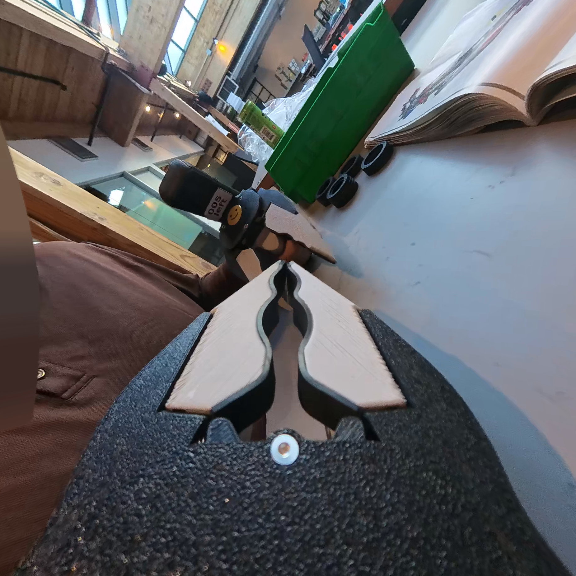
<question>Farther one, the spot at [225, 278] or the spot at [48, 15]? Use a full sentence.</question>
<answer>Of the spot at [225, 278] and the spot at [48, 15], the one sitting further away is the spot at [48, 15].</answer>
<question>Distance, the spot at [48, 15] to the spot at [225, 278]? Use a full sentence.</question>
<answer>distance from the spot at [48, 15] to the spot at [225, 278] is roughly 4584 mm</answer>
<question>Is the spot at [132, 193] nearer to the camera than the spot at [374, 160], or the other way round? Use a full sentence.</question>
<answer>The nearer to the camera, of the spot at [374, 160] and the spot at [132, 193], is the spot at [374, 160].</answer>
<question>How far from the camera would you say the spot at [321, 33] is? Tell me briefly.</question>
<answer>The spot at [321, 33] is at a depth of 4676 mm.</answer>
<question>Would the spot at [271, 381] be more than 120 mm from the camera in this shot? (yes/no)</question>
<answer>No</answer>
